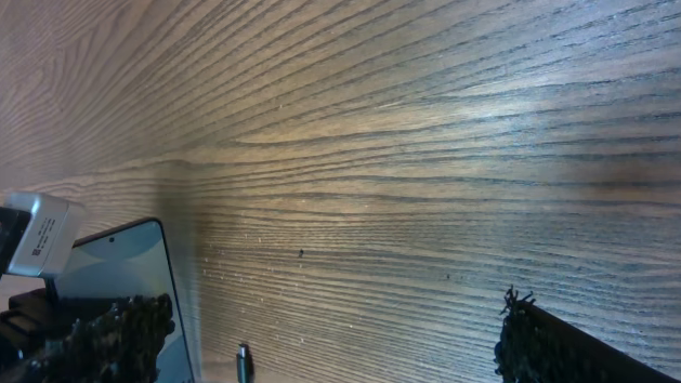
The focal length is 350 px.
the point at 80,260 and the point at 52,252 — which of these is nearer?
the point at 52,252

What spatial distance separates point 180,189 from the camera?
271 millimetres

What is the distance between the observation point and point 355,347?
20.2cm

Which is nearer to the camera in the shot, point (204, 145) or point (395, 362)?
point (395, 362)

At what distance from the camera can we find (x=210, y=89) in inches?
9.17

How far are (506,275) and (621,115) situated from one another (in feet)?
0.24

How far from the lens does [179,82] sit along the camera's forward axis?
250 mm

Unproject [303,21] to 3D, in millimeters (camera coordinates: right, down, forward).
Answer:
(-20, -91, 185)

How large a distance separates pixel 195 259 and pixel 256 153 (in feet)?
0.37

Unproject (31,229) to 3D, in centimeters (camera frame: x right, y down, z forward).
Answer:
(-15.9, 2.0, 17.8)

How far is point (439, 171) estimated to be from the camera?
15.9 cm

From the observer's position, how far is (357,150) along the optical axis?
18.0 centimetres

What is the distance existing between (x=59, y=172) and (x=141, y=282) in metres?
0.26

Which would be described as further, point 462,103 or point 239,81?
point 239,81

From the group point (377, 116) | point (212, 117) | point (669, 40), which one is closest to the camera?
point (669, 40)

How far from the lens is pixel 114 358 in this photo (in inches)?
2.90

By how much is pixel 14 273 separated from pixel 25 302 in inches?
1.36

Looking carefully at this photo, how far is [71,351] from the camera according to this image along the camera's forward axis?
0.206ft

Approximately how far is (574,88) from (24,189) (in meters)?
0.63

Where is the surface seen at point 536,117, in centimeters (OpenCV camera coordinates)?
(7.6, -2.9, 13.5)

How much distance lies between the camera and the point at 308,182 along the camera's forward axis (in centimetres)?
20.1

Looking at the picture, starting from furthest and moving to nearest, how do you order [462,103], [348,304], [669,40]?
[348,304]
[462,103]
[669,40]

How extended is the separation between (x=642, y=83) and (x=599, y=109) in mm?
14
